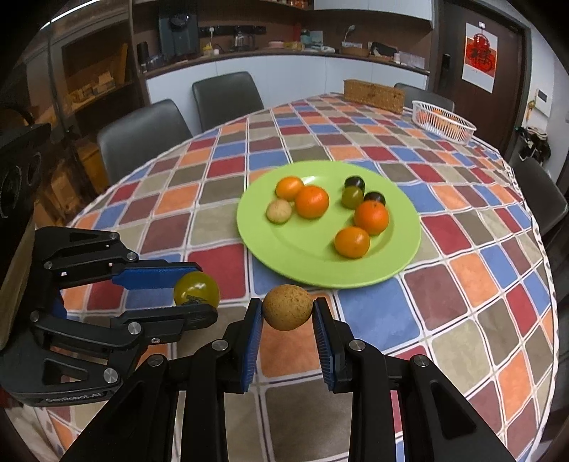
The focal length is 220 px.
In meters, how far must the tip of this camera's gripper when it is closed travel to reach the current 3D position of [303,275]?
0.061

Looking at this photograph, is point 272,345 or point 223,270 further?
point 223,270

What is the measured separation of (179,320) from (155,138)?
87.3 centimetres

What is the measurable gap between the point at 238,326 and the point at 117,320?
0.062 m

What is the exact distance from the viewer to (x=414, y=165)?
367 mm

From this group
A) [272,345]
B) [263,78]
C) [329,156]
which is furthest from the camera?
[263,78]

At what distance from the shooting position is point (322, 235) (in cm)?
24.0

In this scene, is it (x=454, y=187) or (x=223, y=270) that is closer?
(x=223, y=270)

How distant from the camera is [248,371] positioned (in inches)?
2.87

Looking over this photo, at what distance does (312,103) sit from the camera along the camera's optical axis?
27.67 inches

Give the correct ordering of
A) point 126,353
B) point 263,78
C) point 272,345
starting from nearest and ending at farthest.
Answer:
1. point 126,353
2. point 272,345
3. point 263,78

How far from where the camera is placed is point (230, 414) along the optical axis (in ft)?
0.416

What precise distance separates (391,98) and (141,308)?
3.149 feet

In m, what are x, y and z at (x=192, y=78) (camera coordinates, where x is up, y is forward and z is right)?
(0.807, 0.755, -0.460)

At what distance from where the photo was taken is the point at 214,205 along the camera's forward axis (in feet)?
0.951

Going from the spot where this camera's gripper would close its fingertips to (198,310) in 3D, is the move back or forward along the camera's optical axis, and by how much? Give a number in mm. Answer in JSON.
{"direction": "back", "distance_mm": 25}

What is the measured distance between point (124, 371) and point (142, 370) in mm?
17

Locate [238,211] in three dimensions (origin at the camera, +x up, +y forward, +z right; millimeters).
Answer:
(39, 246, -57)

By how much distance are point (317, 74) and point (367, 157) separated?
5.378 feet

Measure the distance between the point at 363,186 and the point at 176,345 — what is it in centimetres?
28.4

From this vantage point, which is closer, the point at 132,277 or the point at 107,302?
the point at 132,277

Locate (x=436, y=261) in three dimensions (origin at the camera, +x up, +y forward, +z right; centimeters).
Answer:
(-1.9, 21.5, 17.5)

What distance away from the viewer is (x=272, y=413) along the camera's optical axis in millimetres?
129

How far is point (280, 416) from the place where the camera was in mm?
127

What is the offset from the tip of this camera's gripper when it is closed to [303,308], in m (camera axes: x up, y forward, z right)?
(0.004, -0.018, 0.007)

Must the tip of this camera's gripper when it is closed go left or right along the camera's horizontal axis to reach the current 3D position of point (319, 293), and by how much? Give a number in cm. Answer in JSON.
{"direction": "right", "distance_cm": 2.8}

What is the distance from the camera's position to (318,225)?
0.251 m
